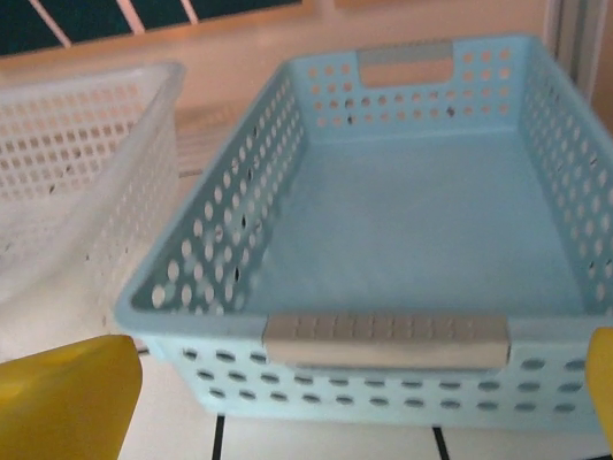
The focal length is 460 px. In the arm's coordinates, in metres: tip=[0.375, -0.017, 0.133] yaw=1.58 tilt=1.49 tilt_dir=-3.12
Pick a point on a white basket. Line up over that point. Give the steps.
White basket: at (75, 212)
Going straight down, the gripper lands: below the picture
Gap right in the picture ≈ -0.122 m
Gap up in the picture ≈ 0.097 m
Picture right, in the arm's axes = (cos(yaw), sin(yaw)) = (cos(1.58), sin(1.58)) = (-0.009, 1.000)
Picture up, in the arm's axes = (-sin(yaw), cos(yaw)) = (-1.000, -0.009)
Move = gap right · picture right + gap up · picture up = -0.122 · (-0.009, 1.000) + 0.097 · (-1.000, -0.009) = (-0.096, -0.123) m
Goal = tip + move = (0.375, -0.017) + (-0.096, -0.123) = (0.279, -0.140) m
Distance to move = √((-0.096)² + (-0.123)²) = 0.156 m
Lined up before moving (within 0.02 m)? 0.156 ≥ 0.02, so no
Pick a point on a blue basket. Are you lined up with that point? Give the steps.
Blue basket: at (476, 194)
Going straight down, the gripper lands: below the picture
Gap right in the picture ≈ 0.073 m
Gap up in the picture ≈ 0.215 m
Picture right, in the arm's axes = (cos(yaw), sin(yaw)) = (cos(1.58), sin(1.58)) = (-0.009, 1.000)
Picture up, in the arm's axes = (-sin(yaw), cos(yaw)) = (-1.000, -0.009)
Move = gap right · picture right + gap up · picture up = 0.073 · (-0.009, 1.000) + 0.215 · (-1.000, -0.009) = (-0.216, 0.071) m
Goal = tip + move = (0.375, -0.017) + (-0.216, 0.071) = (0.159, 0.054) m
Distance to move = √((-0.216)² + 0.071²) = 0.227 m
Lined up (within 0.02 m)? 0.227 ≥ 0.02, so no
